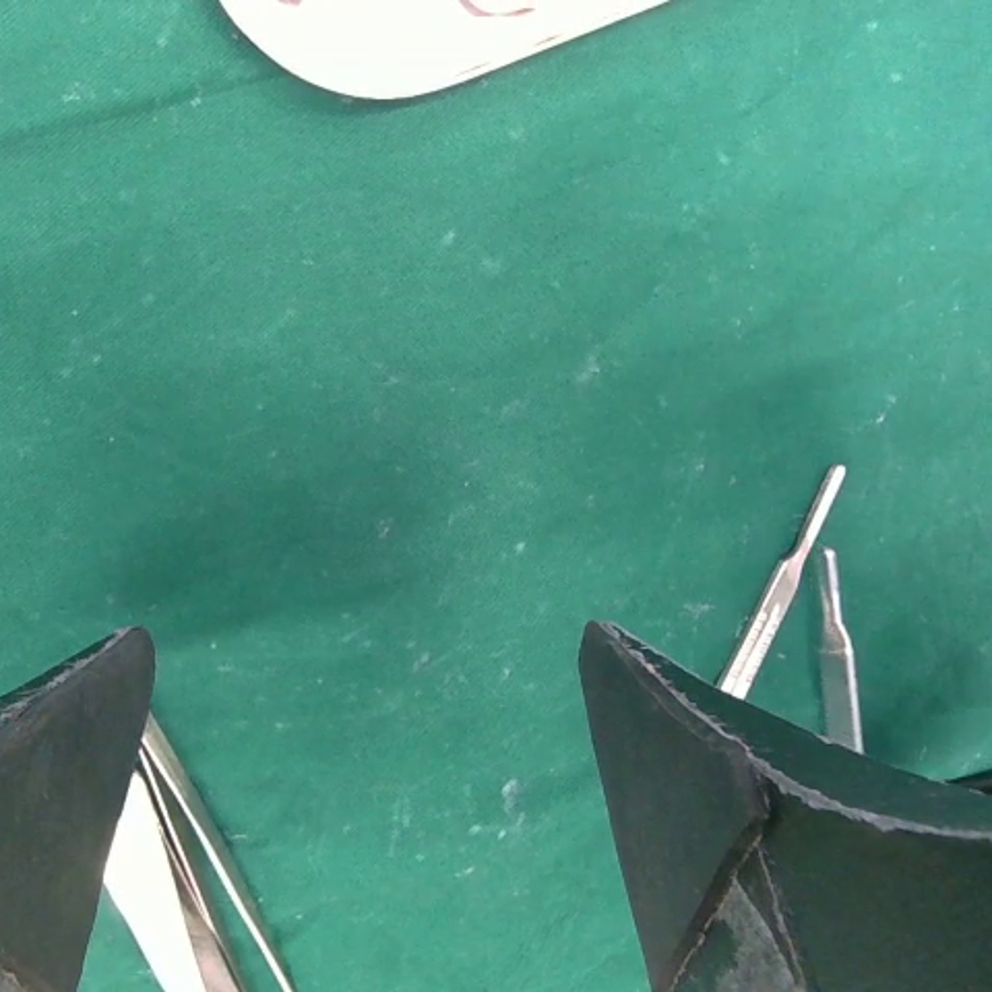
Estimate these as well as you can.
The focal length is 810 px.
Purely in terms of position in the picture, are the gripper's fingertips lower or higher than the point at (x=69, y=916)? higher
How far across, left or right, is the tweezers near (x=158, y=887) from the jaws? left: 5.5 centimetres
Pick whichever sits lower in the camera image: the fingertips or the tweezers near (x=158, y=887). the tweezers near (x=158, y=887)
